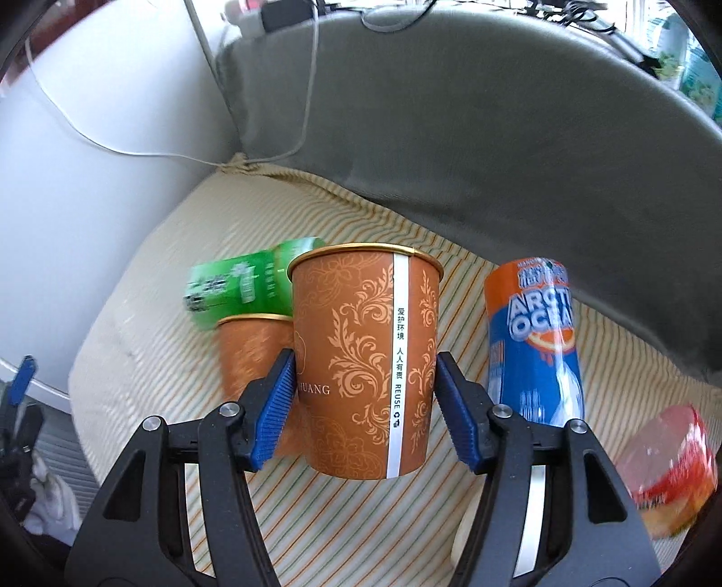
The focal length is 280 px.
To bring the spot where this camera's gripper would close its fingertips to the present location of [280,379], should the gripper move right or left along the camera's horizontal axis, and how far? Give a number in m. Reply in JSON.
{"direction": "left", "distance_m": 0.031}

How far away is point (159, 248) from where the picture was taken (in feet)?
1.041

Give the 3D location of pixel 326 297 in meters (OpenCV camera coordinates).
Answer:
(-0.012, 0.004, 0.097)

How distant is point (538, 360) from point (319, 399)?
0.113 metres

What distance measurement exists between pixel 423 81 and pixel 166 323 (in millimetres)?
343

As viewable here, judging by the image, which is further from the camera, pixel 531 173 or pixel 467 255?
pixel 467 255

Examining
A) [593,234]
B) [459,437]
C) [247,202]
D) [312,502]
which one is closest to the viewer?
[459,437]

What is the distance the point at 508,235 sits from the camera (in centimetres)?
23.9

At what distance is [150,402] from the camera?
7.91 inches

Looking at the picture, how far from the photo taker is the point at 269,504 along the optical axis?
0.492ft

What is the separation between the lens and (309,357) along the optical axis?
0.323 ft

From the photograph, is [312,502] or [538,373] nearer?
[538,373]

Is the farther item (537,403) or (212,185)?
(212,185)

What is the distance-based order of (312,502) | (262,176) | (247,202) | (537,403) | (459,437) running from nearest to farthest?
(459,437) → (537,403) → (312,502) → (247,202) → (262,176)

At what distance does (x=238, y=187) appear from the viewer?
352mm

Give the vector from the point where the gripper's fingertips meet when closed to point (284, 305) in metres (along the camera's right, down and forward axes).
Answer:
(-0.052, -0.024, 0.048)

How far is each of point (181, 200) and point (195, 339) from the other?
11.72 inches

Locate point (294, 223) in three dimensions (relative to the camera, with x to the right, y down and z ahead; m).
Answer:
(-0.074, -0.068, 0.294)

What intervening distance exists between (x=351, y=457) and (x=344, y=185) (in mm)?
293

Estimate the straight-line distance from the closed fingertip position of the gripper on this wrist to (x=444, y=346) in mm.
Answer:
93

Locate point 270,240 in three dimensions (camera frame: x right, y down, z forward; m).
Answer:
(-0.098, -0.049, 0.285)

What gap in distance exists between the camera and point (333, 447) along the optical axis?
0.088 m

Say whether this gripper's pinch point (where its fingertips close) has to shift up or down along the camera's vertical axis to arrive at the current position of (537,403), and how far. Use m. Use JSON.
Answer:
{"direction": "down", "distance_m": 0.023}

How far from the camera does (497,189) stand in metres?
0.216

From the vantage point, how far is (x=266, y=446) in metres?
0.069

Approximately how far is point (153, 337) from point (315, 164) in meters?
0.287

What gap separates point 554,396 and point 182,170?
540mm
